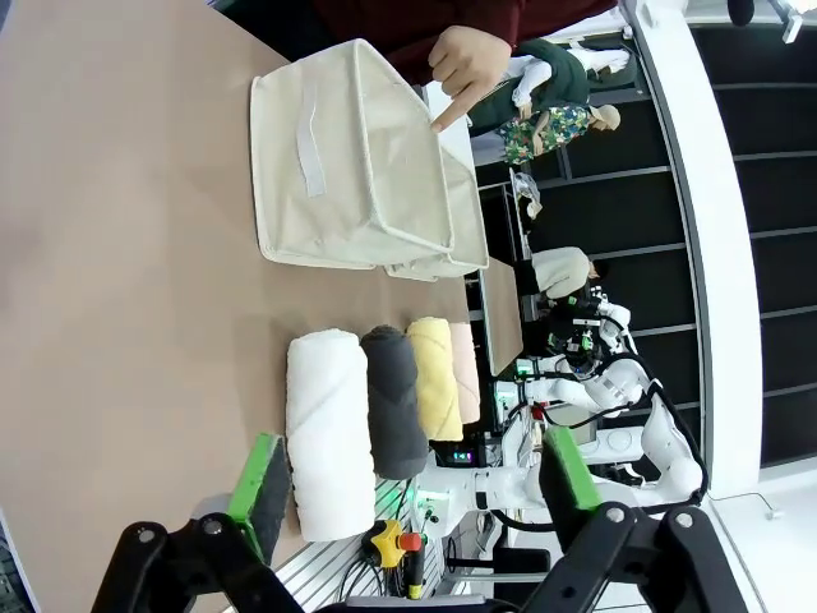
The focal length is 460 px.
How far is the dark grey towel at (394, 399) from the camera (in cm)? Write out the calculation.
True span ≈ 20.6 cm
Edges: (386, 326), (403, 479)
Apparent span = √((403 - 386)² + (479 - 326)²) = 154 px
Distance = focal length × true span / apparent span = 460 × 20.6 / 154 = 61.5 cm
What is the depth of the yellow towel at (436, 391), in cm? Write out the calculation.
True span ≈ 21.1 cm
Edges: (426, 318), (444, 439)
Apparent span = √((444 - 426)² + (439 - 318)²) = 122 px
Distance = focal length × true span / apparent span = 460 × 21.1 / 122 = 79.6 cm
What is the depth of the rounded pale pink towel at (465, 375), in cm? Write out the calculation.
True span ≈ 20.6 cm
Edges: (459, 323), (472, 422)
Apparent span = √((472 - 459)² + (422 - 323)²) = 100 px
Distance = focal length × true span / apparent span = 460 × 20.6 / 100 = 94.8 cm
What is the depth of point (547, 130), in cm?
253.5
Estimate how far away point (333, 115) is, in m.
0.43
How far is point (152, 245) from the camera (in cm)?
32.6
